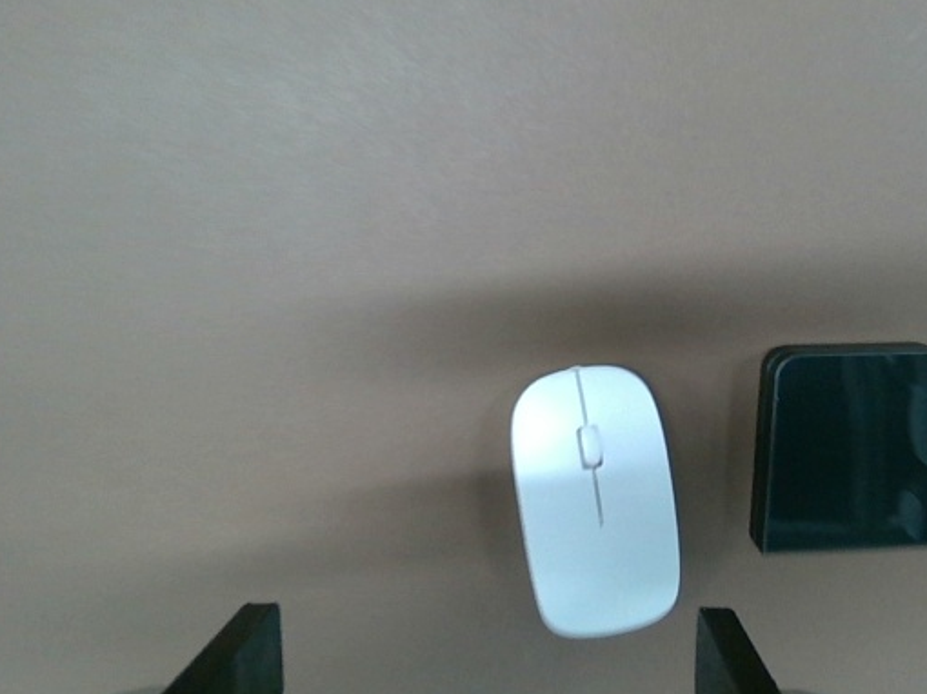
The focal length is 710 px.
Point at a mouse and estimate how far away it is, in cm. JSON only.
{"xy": [591, 462], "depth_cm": 26.1}
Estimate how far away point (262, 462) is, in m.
0.273
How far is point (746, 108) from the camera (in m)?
0.256
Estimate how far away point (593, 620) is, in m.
0.277
